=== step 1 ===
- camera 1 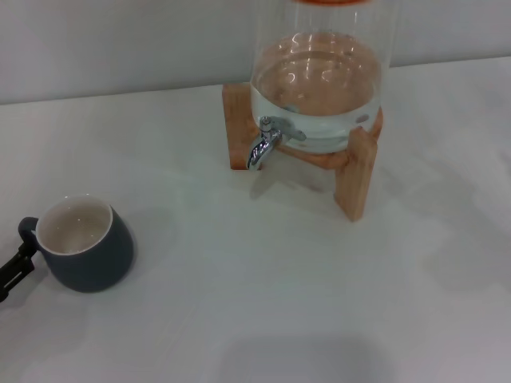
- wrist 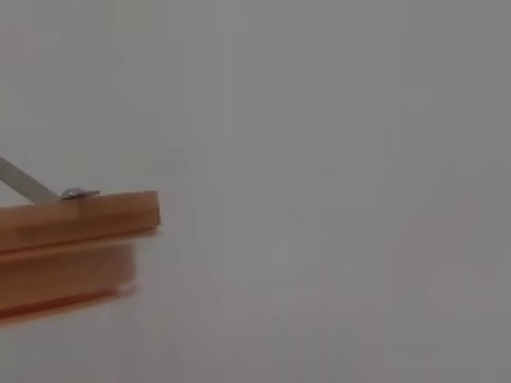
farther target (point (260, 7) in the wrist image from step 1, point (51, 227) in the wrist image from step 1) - point (260, 7) in the wrist image from step 1
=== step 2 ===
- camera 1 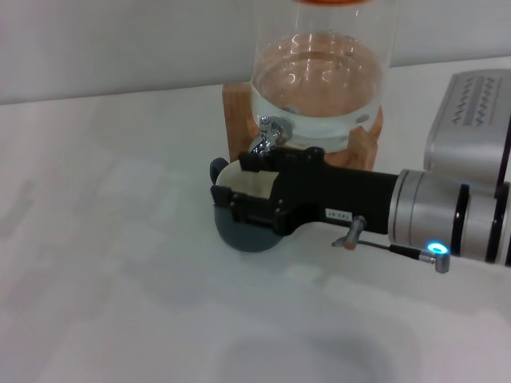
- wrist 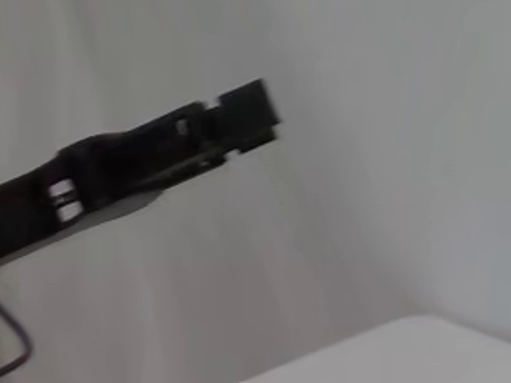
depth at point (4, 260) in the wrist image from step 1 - 298 millimeters
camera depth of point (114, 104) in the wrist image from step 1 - 419 millimeters
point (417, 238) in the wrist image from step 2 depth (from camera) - 811 millimeters
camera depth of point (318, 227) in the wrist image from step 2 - 923 millimeters
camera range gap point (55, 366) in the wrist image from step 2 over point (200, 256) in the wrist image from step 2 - 478 millimeters
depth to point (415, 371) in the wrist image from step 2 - 755 millimeters
